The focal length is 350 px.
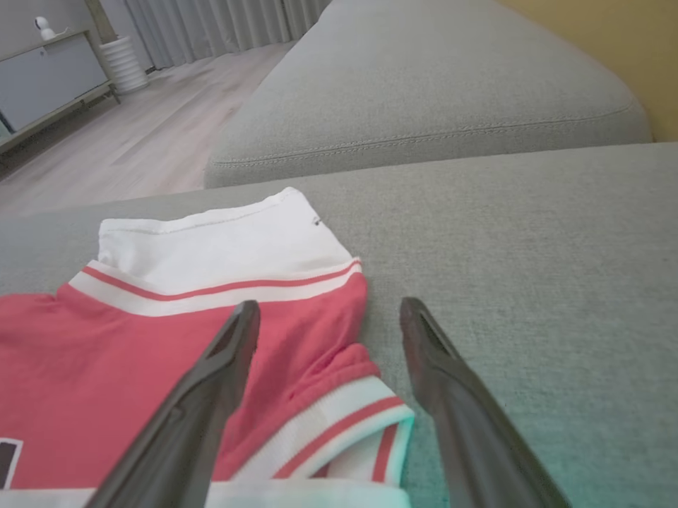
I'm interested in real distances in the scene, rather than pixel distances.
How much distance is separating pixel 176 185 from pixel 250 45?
2.570 metres

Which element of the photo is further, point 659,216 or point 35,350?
point 659,216

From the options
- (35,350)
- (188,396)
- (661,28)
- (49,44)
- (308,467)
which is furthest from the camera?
(49,44)

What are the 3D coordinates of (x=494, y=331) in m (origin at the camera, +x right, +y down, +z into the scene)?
(0.059, 0.030, 0.133)

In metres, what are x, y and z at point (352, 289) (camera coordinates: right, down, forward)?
(0.005, 0.015, 0.146)

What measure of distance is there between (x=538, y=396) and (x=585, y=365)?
0.071ft

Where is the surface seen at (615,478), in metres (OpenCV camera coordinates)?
(0.077, 0.062, 0.091)

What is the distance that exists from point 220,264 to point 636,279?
0.622 ft

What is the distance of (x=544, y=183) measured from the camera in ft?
0.712

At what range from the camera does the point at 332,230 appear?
20.6 centimetres

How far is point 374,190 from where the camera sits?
9.61 inches

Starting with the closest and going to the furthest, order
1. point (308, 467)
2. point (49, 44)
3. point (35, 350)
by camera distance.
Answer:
point (308, 467) < point (35, 350) < point (49, 44)

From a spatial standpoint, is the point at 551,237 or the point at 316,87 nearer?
the point at 551,237

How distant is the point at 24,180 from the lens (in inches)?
65.37

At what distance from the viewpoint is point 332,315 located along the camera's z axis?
0.135 m

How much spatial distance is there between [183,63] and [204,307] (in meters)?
3.971

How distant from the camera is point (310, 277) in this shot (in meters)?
0.161

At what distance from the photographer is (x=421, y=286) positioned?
0.157 metres

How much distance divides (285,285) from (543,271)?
11.4cm

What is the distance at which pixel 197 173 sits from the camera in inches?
50.97

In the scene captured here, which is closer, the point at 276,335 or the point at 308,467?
the point at 308,467

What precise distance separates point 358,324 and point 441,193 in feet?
0.400

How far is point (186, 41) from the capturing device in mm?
3262
